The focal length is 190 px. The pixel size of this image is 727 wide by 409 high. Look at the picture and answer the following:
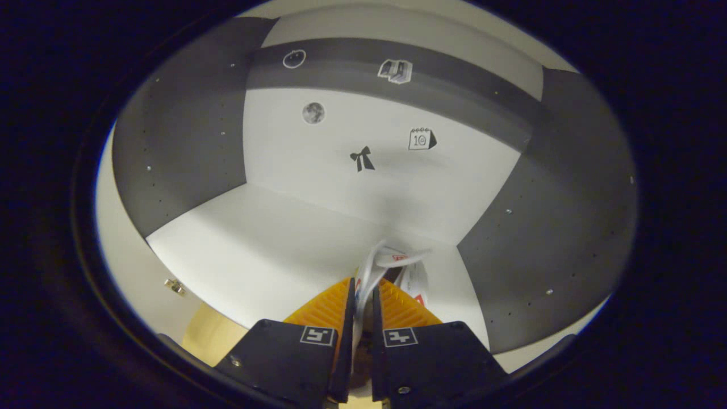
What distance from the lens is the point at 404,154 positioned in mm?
257

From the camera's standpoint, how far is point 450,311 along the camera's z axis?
0.603ft

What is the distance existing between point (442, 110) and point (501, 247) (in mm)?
231

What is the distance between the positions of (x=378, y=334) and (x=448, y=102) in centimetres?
28.4

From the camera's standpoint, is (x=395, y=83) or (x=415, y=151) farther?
(x=415, y=151)

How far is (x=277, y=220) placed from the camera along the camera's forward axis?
0.279 metres

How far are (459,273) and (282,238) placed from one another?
0.951 ft

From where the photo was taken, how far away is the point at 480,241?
26.2cm

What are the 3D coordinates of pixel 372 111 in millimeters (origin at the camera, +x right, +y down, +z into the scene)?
(10, -157, 225)

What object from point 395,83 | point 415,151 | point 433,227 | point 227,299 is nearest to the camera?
point 227,299

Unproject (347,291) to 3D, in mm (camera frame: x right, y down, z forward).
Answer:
(-13, 67, 118)

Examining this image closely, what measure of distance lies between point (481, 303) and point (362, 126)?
1.095 ft

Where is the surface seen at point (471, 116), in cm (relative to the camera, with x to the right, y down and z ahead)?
(14.9, -14.7, 19.3)

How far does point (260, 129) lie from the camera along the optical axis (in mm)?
266

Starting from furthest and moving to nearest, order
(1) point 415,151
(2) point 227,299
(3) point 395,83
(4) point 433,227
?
(4) point 433,227
(1) point 415,151
(3) point 395,83
(2) point 227,299

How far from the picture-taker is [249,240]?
21.9cm

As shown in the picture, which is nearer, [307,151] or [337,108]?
[337,108]

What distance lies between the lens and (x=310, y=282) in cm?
19.4

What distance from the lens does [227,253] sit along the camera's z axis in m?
0.184

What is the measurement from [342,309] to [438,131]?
0.850 feet

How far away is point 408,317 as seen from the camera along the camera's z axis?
0.083m

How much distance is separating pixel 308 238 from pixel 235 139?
25.7 centimetres

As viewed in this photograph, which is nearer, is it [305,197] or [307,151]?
[307,151]
